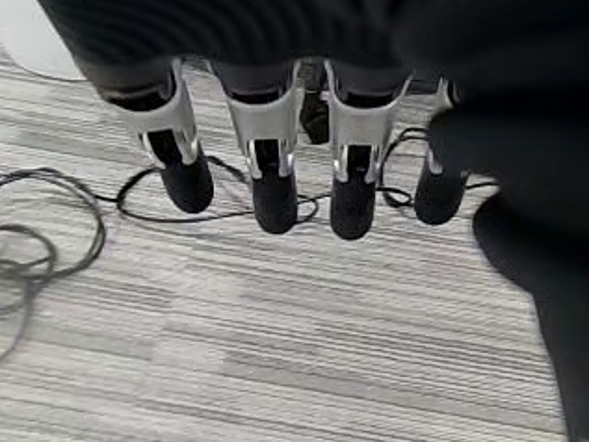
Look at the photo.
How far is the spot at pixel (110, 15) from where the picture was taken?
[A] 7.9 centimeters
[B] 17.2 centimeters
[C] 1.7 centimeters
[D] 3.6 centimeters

A

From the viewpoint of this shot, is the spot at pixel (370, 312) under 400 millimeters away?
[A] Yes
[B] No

B

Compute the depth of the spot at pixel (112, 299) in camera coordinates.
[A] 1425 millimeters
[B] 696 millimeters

B

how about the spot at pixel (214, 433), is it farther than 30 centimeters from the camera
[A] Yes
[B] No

A

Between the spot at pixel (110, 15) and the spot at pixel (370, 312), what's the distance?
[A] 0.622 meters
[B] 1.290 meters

A

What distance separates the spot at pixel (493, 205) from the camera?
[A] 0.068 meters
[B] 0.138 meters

A

